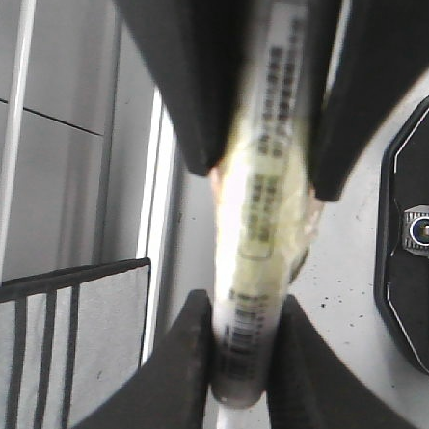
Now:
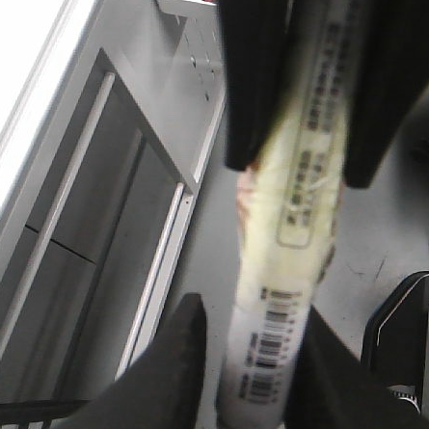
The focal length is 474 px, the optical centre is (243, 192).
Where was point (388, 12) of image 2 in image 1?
on the gripper
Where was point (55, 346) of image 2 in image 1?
[82, 219]
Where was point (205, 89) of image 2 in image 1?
out of view
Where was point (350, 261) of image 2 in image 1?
hidden
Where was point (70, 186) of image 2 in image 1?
[29, 46]
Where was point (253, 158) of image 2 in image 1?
moved
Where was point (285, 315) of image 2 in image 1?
moved
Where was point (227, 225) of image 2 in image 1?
hidden
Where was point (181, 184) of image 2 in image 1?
hidden
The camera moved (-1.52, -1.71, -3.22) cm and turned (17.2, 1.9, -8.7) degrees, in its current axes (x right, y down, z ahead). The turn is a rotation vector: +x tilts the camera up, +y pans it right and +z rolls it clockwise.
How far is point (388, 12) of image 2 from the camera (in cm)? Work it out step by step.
Same point in image 1: it moves with the camera, so can't triangulate
Estimated depth ~ 7.0 cm
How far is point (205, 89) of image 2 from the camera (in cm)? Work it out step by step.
Same point in image 1: out of view, so can't triangulate
Estimated depth ~ 70.3 cm
